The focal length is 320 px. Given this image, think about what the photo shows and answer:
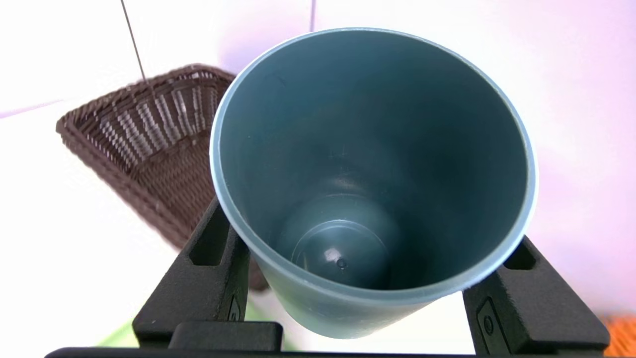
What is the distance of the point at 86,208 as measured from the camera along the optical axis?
0.366 meters

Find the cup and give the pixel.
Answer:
(373, 174)

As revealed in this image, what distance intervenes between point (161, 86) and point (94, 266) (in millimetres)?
220

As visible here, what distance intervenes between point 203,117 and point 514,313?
45.5 centimetres

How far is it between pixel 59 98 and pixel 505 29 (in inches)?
25.05

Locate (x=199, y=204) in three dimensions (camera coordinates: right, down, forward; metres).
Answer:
(-0.144, 0.027, 0.383)

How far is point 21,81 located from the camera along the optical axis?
48.0 centimetres

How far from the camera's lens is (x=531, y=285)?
0.074 metres

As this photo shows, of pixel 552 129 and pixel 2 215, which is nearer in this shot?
pixel 552 129

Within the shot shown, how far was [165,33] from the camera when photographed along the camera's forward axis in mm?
512

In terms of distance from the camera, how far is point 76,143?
11.68 inches

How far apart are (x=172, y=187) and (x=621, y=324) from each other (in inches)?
17.45

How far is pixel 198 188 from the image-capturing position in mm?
401

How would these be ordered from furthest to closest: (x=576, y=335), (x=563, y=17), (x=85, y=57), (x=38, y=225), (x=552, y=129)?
1. (x=85, y=57)
2. (x=38, y=225)
3. (x=552, y=129)
4. (x=563, y=17)
5. (x=576, y=335)

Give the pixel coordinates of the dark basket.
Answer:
[149, 143]

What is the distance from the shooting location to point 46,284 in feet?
0.975

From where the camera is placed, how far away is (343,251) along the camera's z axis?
0.511 ft

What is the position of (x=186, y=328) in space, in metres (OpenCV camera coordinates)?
(-0.026, 0.028, 0.061)

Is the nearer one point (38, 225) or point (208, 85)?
point (38, 225)
